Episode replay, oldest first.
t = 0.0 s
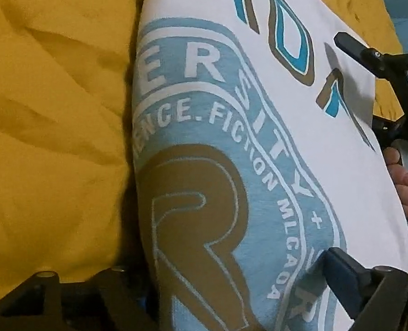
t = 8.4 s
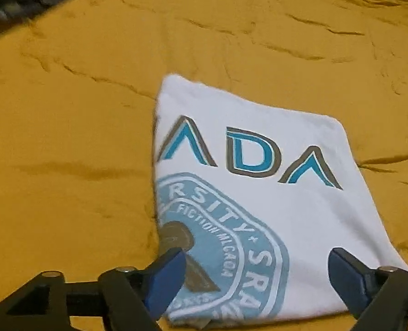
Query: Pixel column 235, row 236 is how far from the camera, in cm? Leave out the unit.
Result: 28.9
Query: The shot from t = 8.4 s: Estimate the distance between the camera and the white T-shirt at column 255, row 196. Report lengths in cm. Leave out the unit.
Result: 34.7
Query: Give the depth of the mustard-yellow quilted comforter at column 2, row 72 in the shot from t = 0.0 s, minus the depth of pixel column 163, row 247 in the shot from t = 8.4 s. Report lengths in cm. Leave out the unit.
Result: -15.9
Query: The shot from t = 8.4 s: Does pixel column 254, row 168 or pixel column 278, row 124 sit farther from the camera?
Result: pixel column 278, row 124
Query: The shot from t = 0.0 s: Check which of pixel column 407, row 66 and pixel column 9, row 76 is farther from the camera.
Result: pixel column 407, row 66
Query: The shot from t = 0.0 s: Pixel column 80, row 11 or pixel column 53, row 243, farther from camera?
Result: pixel column 80, row 11
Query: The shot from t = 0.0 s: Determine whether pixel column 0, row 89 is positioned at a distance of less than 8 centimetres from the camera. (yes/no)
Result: No
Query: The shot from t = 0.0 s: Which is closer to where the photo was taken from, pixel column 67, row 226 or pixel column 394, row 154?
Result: pixel column 67, row 226
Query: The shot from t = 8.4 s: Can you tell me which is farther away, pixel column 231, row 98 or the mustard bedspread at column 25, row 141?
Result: pixel column 231, row 98
